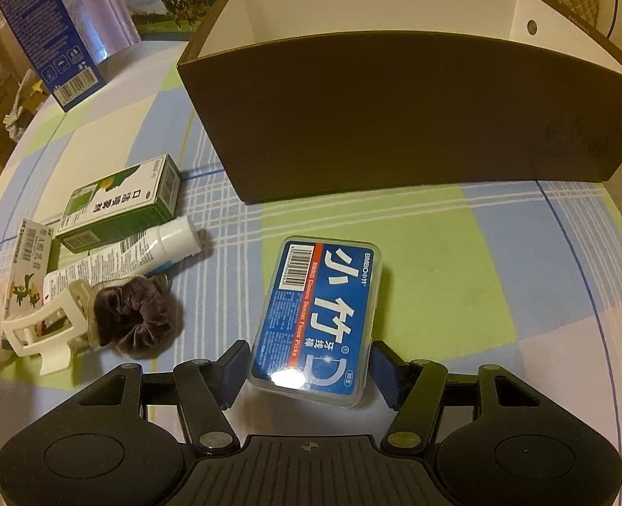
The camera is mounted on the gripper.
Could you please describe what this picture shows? A black gripper reaches toward a small plastic case with a blue label on a checked tablecloth, with a brown box, a few small packages, a white tube, a hair clip and a dark scrunchie nearby.
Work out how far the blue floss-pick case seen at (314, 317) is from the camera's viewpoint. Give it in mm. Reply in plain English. The blue floss-pick case seen at (314, 317) lies at roughly 132 mm from the camera.
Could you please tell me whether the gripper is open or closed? It looks open.
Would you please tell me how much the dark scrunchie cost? Sorry, the photo can't tell me that.
